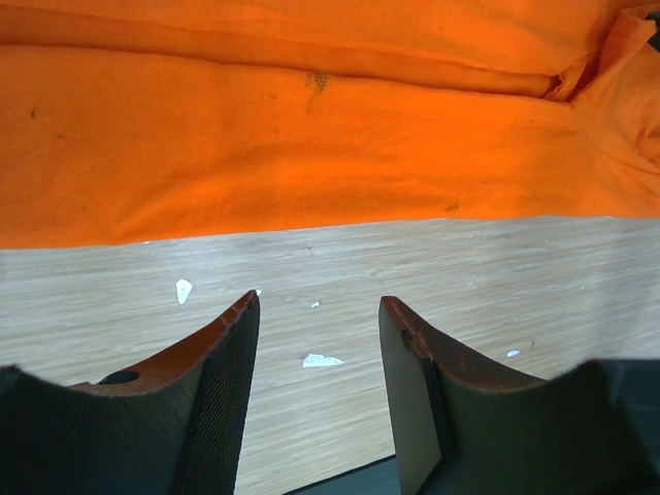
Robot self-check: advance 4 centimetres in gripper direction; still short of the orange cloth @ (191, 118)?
yes
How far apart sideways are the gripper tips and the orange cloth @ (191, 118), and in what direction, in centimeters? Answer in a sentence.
In the left-right direction, the orange cloth @ (191, 118) is displaced from the claw by 6.9 centimetres to the left.
